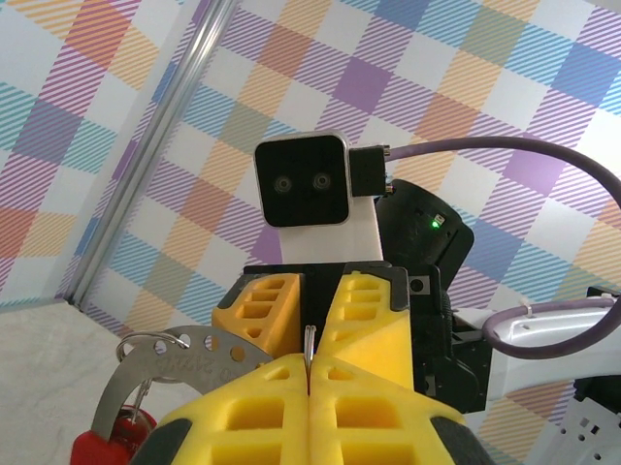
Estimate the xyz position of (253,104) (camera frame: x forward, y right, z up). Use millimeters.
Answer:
(783, -105, 267)

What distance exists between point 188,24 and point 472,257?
71.2 centimetres

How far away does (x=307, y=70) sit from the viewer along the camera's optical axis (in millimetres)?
765

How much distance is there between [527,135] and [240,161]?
54.7 centimetres

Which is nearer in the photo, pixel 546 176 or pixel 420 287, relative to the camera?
pixel 420 287

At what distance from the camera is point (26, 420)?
449 millimetres

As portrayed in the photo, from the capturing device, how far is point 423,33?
0.725 m

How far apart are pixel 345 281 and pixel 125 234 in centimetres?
78.4

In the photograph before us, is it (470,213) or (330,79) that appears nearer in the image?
(470,213)

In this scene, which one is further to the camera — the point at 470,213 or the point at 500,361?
the point at 470,213

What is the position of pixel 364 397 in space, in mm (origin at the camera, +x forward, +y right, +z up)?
(71, 11, -31)

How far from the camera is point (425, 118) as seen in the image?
2.358ft

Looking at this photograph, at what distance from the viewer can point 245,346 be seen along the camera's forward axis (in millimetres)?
110

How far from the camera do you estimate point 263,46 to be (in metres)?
0.783

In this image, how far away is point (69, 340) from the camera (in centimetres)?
63.7

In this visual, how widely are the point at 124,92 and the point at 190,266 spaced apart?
35.5 centimetres

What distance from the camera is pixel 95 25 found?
575mm

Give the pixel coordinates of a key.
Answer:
[105,445]
